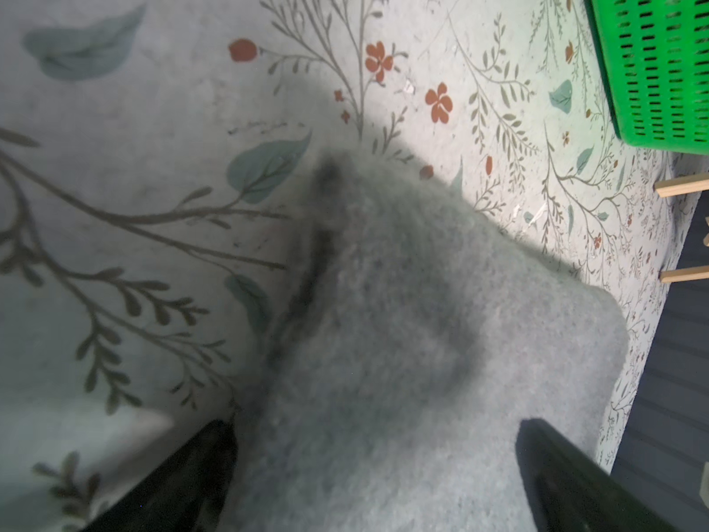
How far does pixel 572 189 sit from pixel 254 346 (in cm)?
24.7

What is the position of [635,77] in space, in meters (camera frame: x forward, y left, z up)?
(0.193, -0.194, 0.122)

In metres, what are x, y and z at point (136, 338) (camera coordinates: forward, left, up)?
(0.088, 0.061, -0.019)

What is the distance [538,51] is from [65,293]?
0.232m

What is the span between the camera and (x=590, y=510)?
6.1 cm

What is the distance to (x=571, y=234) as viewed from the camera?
233 mm

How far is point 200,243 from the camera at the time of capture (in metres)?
0.092

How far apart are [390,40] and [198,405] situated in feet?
0.457

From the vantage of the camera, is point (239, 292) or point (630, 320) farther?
point (630, 320)

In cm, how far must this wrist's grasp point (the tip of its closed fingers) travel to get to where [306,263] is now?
5.8

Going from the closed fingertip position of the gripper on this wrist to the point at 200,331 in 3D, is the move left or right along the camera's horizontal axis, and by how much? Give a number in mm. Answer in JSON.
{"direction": "left", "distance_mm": 54}

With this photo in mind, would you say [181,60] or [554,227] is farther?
[554,227]

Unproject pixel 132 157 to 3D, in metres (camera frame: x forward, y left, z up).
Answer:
(0.080, 0.056, 0.026)

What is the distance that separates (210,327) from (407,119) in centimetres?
10.5

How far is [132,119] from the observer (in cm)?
7.8

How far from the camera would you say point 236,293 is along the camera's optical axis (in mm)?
100

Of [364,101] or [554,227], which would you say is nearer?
[364,101]

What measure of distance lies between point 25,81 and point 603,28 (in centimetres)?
28.0

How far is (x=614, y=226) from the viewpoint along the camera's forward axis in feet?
0.938

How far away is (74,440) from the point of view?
8.4 centimetres

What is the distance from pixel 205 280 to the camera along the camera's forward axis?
94 mm

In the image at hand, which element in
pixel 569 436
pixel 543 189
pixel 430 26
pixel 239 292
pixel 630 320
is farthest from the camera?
pixel 630 320

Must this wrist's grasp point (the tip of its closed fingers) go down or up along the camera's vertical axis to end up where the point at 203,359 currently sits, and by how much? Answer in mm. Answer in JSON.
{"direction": "up", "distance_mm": 22}

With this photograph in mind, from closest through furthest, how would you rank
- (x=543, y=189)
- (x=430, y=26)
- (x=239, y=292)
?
(x=239, y=292) → (x=430, y=26) → (x=543, y=189)

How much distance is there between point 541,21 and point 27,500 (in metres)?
0.276

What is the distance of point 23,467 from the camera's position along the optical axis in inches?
3.15

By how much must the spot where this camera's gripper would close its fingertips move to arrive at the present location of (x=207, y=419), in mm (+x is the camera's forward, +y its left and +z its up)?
(7, 55, 2)
